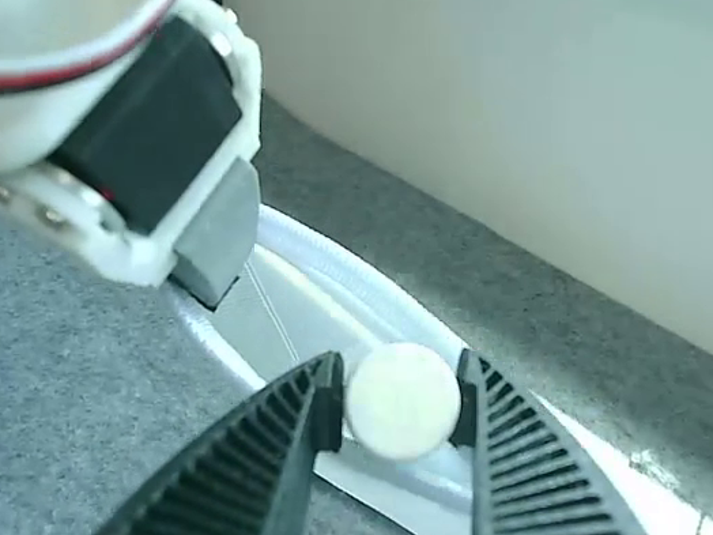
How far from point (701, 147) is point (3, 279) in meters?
0.472

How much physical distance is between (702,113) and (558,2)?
4.80 inches

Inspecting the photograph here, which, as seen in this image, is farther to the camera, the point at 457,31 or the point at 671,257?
the point at 457,31

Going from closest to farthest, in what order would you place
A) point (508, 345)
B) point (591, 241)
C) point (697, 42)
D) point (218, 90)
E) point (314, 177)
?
point (218, 90) → point (697, 42) → point (508, 345) → point (591, 241) → point (314, 177)

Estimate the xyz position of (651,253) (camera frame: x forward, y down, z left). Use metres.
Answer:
(0.436, -0.010, -0.214)

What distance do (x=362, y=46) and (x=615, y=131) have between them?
249 mm

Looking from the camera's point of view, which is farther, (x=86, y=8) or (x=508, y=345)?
(x=508, y=345)

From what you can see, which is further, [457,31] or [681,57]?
[457,31]

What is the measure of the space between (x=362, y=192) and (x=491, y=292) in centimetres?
16.5

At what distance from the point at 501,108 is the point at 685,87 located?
0.140 m

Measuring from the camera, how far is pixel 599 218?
0.455 meters

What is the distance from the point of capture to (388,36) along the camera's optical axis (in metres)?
0.531

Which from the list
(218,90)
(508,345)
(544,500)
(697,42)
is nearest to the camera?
(544,500)

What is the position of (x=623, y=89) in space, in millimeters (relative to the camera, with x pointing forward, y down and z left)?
(402, -120, -180)

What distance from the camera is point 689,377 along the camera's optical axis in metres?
0.412

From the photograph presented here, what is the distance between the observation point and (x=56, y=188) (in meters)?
0.101

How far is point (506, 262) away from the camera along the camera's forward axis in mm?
498

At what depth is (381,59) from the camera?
54.9 cm

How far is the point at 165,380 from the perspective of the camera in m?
0.375

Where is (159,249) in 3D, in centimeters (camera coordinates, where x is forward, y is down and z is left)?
(12.2, -0.3, 3.8)

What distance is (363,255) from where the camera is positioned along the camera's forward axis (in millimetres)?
488

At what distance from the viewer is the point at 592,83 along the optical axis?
41.7cm

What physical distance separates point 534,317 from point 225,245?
34.6 centimetres
